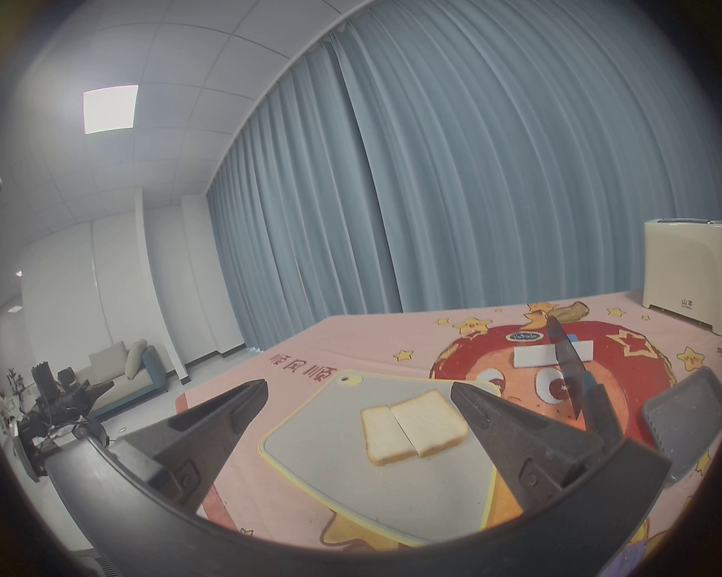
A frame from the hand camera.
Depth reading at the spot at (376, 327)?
About 20.8 inches.
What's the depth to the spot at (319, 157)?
About 45.5 inches.
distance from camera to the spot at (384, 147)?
Approximately 35.8 inches.
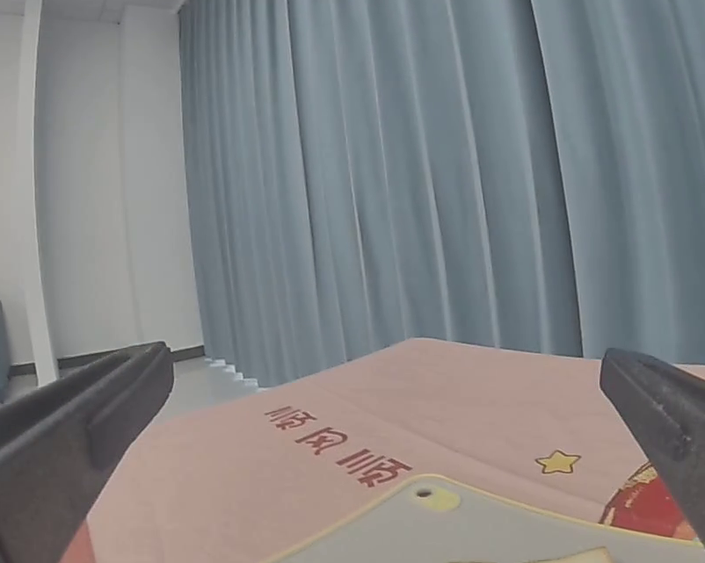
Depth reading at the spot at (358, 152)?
About 63.4 inches.
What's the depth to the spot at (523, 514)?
About 12.8 inches.
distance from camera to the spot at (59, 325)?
Approximately 122.4 inches.
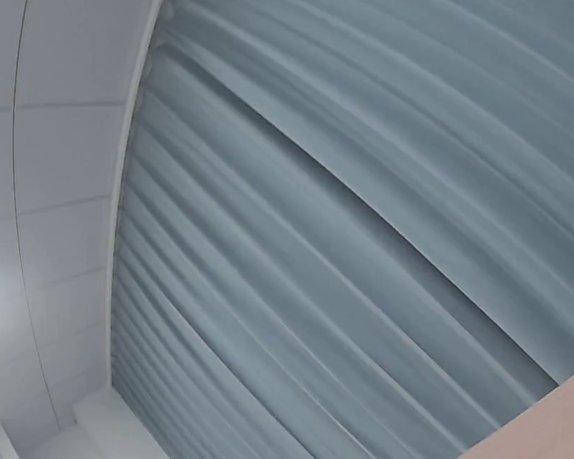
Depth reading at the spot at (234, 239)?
About 63.8 inches.
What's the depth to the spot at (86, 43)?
About 68.9 inches.
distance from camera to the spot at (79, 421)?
Approximately 119.0 inches.
